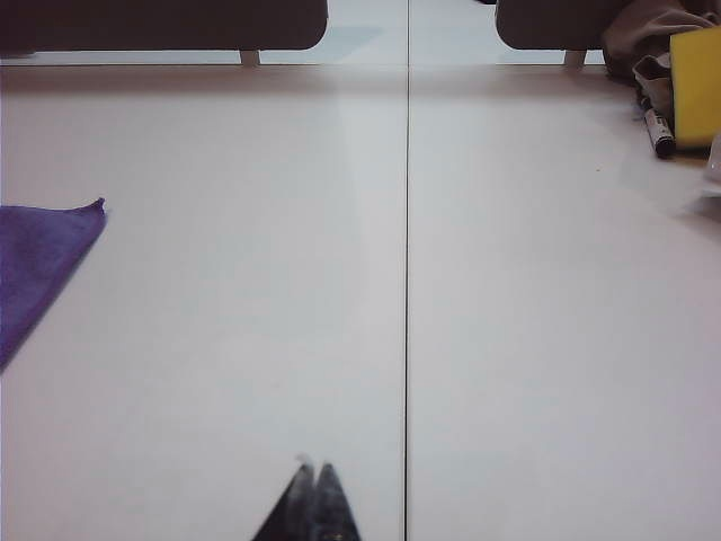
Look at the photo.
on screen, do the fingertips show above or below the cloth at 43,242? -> The fingertips appear below the cloth at 43,242 in the shot.
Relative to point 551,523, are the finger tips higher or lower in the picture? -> The finger tips are higher in the picture.
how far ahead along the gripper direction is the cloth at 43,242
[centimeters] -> The cloth at 43,242 is 23.5 centimeters ahead.
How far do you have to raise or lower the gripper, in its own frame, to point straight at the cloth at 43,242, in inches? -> The gripper should go 3.3 inches down.
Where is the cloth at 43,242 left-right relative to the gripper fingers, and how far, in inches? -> 8.3 inches to the left or so.
